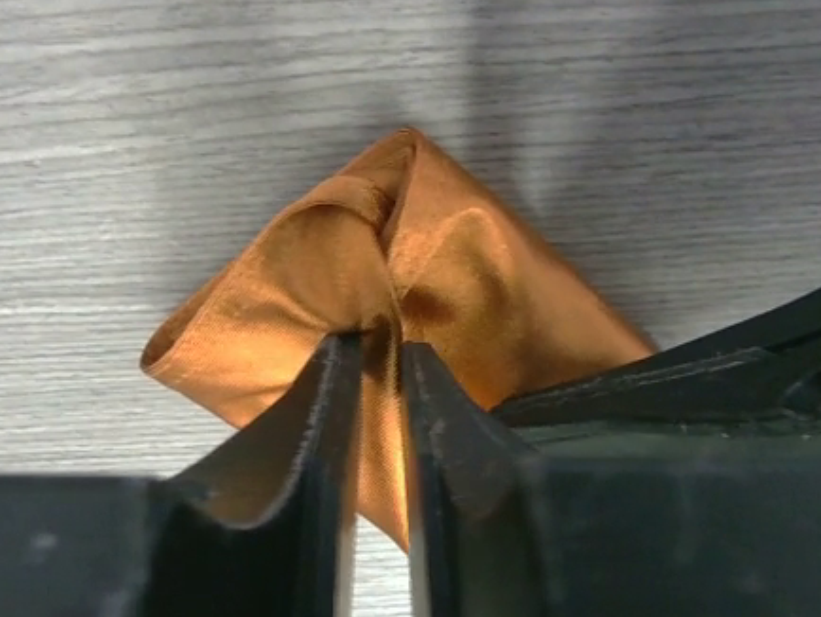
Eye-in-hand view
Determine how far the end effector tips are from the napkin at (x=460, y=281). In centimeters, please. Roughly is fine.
roughly 2 centimeters
